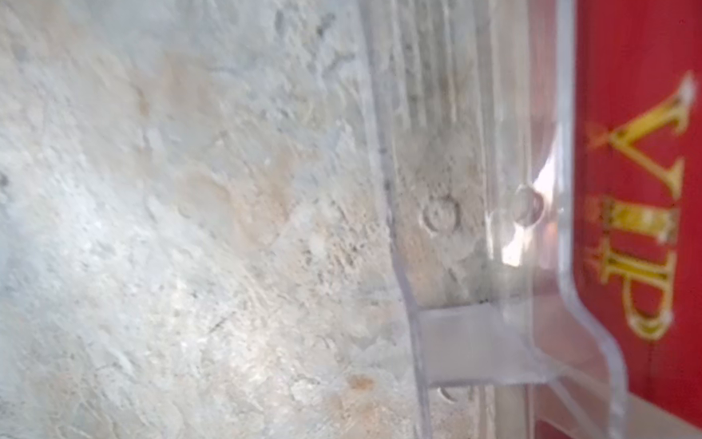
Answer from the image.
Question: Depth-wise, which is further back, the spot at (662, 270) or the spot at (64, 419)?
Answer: The spot at (64, 419) is farther.

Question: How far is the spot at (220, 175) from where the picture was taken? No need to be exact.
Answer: Depth: 11 centimetres.

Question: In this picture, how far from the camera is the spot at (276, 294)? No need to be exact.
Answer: 12 centimetres.

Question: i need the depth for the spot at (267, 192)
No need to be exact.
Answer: 11 centimetres or so.

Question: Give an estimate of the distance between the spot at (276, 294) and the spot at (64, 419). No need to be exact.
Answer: Close to 6 centimetres.

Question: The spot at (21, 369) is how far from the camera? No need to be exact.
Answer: Close to 13 centimetres.

